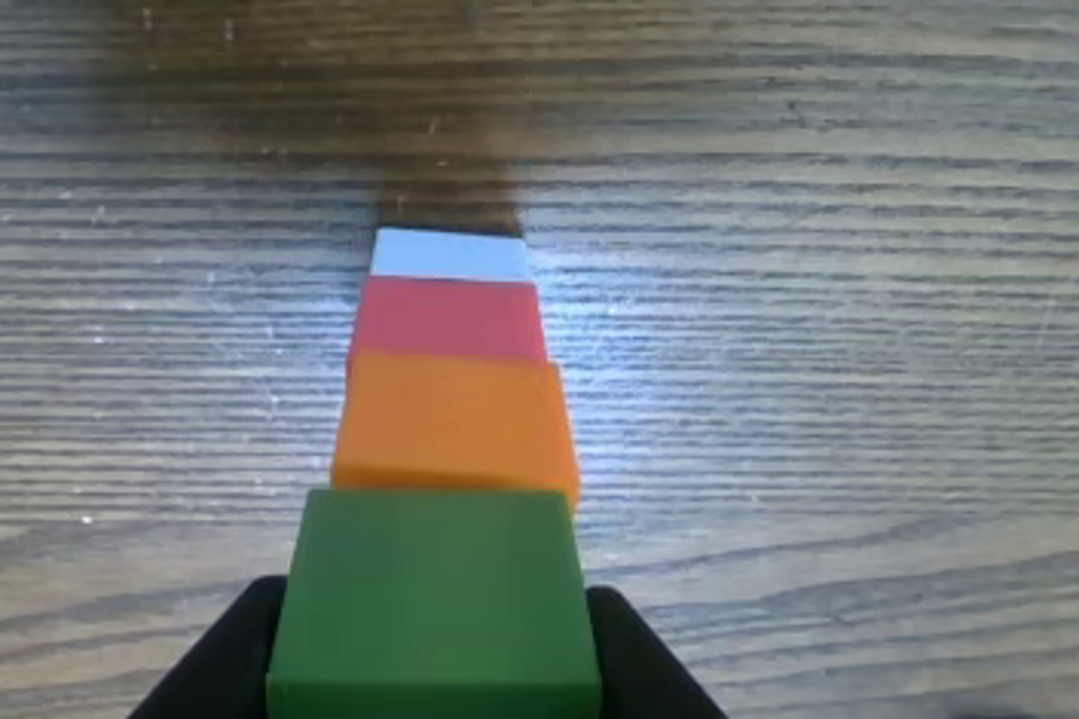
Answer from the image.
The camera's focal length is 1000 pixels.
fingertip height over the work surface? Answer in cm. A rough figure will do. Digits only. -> 9
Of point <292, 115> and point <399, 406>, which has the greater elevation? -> point <399, 406>
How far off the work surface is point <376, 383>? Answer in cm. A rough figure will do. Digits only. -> 5
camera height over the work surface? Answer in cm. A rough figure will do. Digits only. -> 16
